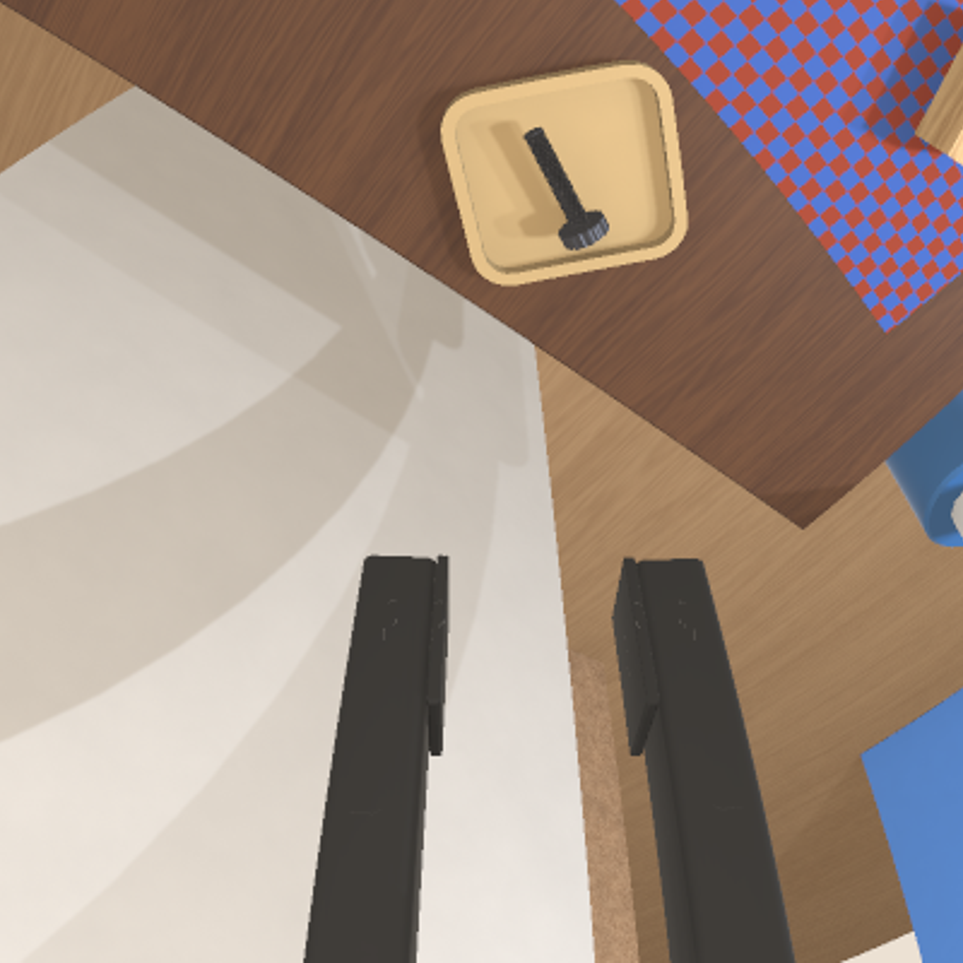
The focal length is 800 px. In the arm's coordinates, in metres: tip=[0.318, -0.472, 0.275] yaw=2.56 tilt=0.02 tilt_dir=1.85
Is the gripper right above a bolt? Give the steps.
Bolt: at (566, 196)
Where the gripper would land: (498, 137)
Gap right in the image ≈ 0.032 m
Gap up in the image ≈ -0.023 m
Image right, in the arm's axes = (cos(yaw), sin(yaw)) = (cos(2.56), sin(2.56)) = (-0.836, 0.549)
Image up, in the arm's axes = (-sin(yaw), cos(yaw)) = (-0.549, -0.836)
Move = gap right · image right + gap up · image up = 0.032 · (-0.836, 0.549) + (-0.023) · (-0.549, -0.836) = (-0.014, 0.037) m
Goal = tip + move = (0.318, -0.472) + (-0.014, 0.037) = (0.304, -0.435) m
Length of the move = √((-0.014)² + 0.037²) = 0.040 m
Lined up (within 0.02 m)? 0.040 ≥ 0.02, so no
